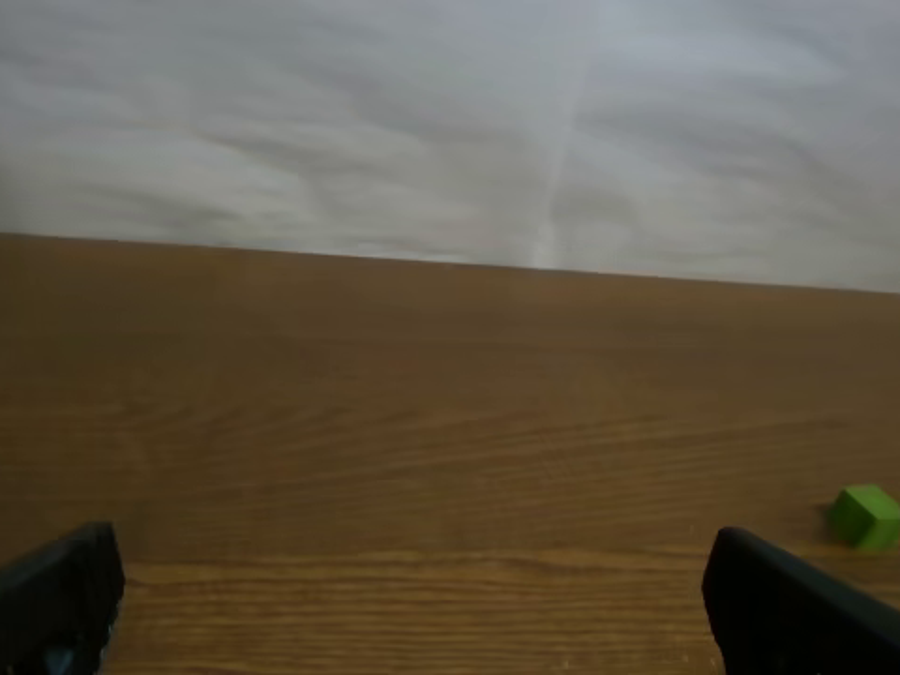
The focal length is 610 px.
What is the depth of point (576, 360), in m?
0.511
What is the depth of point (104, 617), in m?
0.096
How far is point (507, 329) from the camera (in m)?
0.540
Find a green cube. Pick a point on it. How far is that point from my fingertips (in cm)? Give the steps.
Where the fingertips would meet: pixel (407, 563), depth ≈ 9.7 cm
Green cube: pixel (870, 518), depth ≈ 35.3 cm
Ahead = object depth - fingertip depth = 35.3 - 9.7 = 25.6 cm
Right of the fingertips ≈ 27.2 cm
Down from the fingertips ≈ 6.9 cm
Distance = sqrt(ahead^2 + right^2 + down^2) = sqrt(25.6^2 + 27.2^2 + 6.9^2) = 38.0 cm
